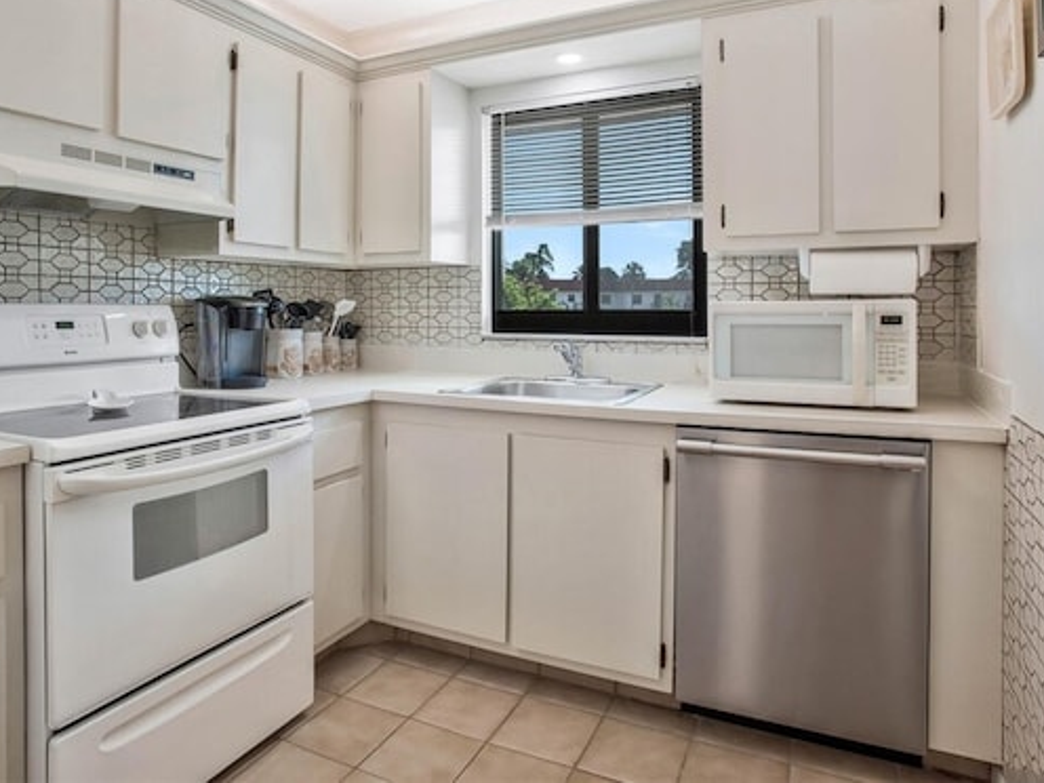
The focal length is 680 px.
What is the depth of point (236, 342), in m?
2.291
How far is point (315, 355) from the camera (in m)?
2.824
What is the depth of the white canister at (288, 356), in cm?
263.3
